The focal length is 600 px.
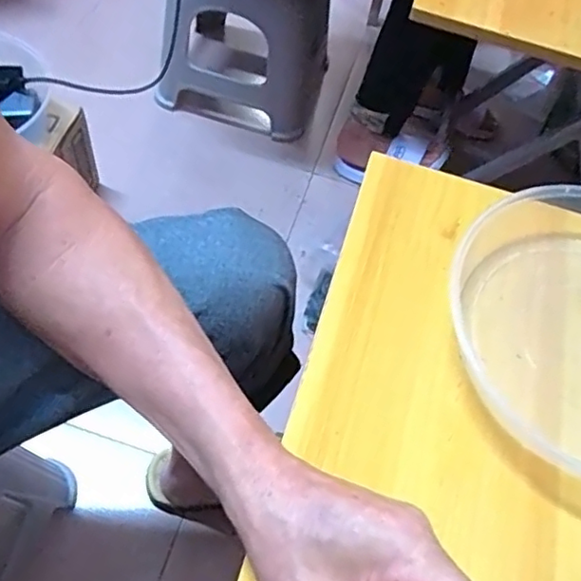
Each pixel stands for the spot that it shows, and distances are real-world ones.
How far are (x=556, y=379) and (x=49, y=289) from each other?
13.24 inches

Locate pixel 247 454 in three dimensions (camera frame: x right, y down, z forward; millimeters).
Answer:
(-22, 83, 307)

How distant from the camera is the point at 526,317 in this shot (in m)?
0.437

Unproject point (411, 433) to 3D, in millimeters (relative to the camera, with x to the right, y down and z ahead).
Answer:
(75, 89, 378)

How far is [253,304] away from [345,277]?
7.6 cm

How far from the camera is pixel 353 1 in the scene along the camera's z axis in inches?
58.01

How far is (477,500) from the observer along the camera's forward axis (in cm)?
36.4

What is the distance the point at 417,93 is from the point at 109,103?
65.0 centimetres

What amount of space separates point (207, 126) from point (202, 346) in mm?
963

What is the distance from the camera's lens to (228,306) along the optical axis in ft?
1.328

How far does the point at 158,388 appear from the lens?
33.3cm

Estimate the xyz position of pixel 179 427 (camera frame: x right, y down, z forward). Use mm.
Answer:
(-60, 74, 327)

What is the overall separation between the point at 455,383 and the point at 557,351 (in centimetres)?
8.4

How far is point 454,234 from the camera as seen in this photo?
1.553 feet

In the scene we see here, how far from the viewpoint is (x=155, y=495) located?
79.8cm

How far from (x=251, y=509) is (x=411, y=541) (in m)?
0.077

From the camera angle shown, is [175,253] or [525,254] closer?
[175,253]

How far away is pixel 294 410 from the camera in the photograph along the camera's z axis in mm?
380

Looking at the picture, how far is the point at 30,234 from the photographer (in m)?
0.343
